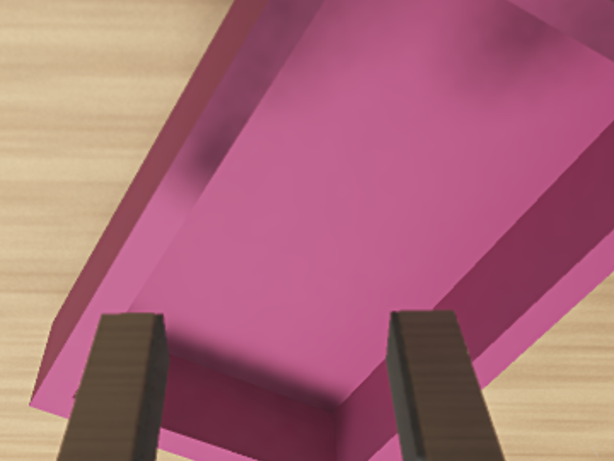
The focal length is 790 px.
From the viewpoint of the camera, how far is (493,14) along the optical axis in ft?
0.416

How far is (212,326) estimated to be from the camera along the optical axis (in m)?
0.169

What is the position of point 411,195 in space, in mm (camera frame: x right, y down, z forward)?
(19, -7, 149)

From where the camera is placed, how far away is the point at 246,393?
17.8cm

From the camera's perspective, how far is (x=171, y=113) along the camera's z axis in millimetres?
137

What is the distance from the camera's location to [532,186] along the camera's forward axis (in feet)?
0.489

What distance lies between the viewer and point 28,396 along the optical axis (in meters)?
0.185

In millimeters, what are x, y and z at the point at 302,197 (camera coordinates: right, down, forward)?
(-1, -6, 148)

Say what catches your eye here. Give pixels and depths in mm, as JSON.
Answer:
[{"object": "tray", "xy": [394, 166], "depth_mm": 145}]

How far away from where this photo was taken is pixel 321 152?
142 millimetres

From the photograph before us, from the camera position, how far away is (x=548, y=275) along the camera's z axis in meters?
0.140
